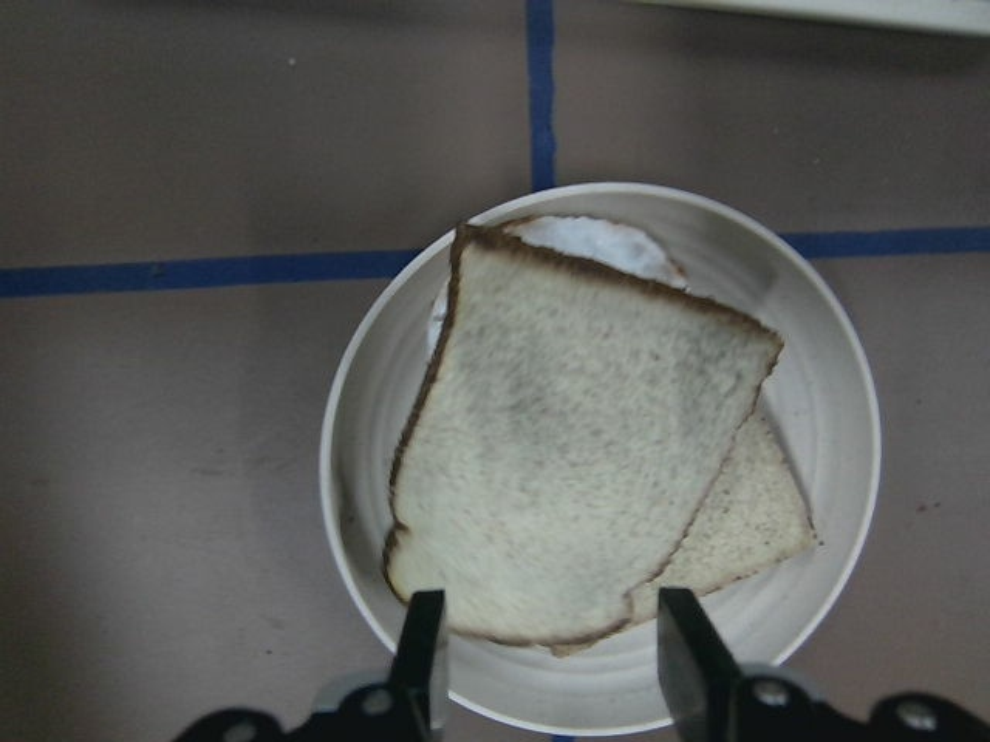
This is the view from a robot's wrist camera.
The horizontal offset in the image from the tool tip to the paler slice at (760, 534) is 8.4 centimeters to the right.
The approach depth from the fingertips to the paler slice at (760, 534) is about 10.3 centimeters.
